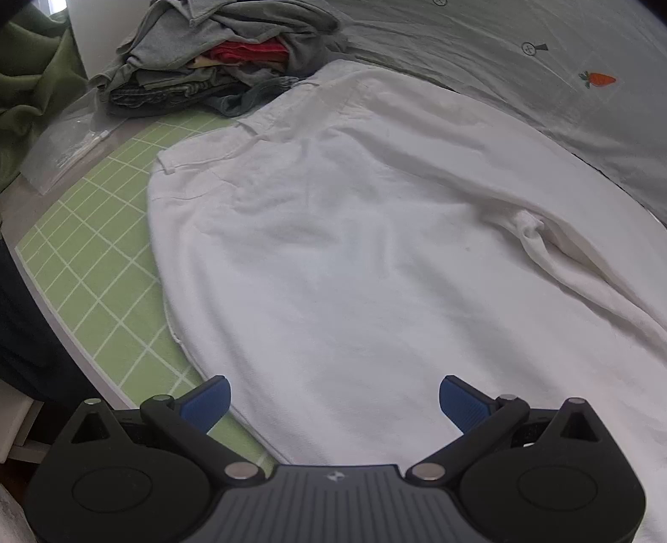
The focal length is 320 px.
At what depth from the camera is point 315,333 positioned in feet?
0.649

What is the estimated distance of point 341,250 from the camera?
0.240 metres

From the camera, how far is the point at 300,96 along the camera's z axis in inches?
14.14

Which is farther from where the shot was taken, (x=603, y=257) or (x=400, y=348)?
(x=603, y=257)

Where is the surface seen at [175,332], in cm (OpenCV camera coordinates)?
(-10.8, 3.9, 19.3)

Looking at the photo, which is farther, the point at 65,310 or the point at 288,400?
the point at 65,310

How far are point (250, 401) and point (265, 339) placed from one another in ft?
0.130

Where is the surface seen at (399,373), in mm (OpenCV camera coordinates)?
(41, 63, 188)

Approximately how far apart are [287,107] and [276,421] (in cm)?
33.6

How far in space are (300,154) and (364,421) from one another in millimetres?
234

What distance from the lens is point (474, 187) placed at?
0.903ft

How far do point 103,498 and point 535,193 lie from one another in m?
0.452

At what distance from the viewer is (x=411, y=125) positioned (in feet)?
1.243

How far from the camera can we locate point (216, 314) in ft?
0.635

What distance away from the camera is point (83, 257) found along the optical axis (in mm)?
236

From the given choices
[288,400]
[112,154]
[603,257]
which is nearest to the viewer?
[288,400]

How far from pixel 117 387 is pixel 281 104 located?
0.349 meters

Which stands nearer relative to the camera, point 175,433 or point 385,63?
point 175,433

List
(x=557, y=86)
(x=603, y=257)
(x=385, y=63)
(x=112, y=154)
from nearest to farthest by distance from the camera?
(x=603, y=257) → (x=112, y=154) → (x=557, y=86) → (x=385, y=63)

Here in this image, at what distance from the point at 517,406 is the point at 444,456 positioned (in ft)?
0.123

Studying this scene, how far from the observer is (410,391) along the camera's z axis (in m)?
0.181

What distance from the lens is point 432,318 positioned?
21.4cm

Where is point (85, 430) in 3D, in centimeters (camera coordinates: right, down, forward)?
(-7.4, 4.4, 6.3)
